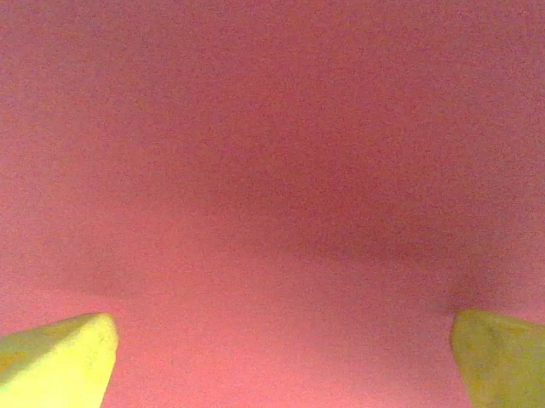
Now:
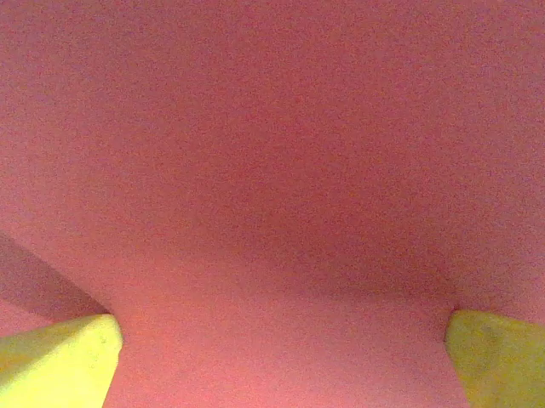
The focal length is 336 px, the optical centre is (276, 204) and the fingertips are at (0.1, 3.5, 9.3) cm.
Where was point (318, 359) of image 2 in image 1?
[318, 334]
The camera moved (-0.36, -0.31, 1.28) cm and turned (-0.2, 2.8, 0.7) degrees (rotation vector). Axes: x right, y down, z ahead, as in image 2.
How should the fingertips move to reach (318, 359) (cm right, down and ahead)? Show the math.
In image 1: (318, 334)
Lens distortion: small
Without the rotation = (318, 334) rotated by (0.2, -2.8, -0.7) degrees = (303, 332)
Parallax in y = 332 - 359 = -27 px
Pixels from centre = 332 - 204 = 128 px
Depth = (focal length · move down - pixels from centre · move ahead) / parallax = (336 · (-0.31) - 128 · 1.28) / (-27) = (-104.16 - 163.84) / (-27) = -268 / (-27) = 9.9 cm
Right of the camera = (x - centre x) · depth / focal length = (318 - 276) · 9.9 / 336 = 1.2 cm
Down from the camera = (y - centre y) · depth / focal length = (359 - 204) · 9.9 / 336 = 4.6 cm
Offset = (right, down, depth) - fingertips = (1.2, 4.6, 9.9) - (0.1, 3.5, 9.3) = (1.1, 1.1, 0.6) cm
Would the fingertips close on that exact spot? maybe
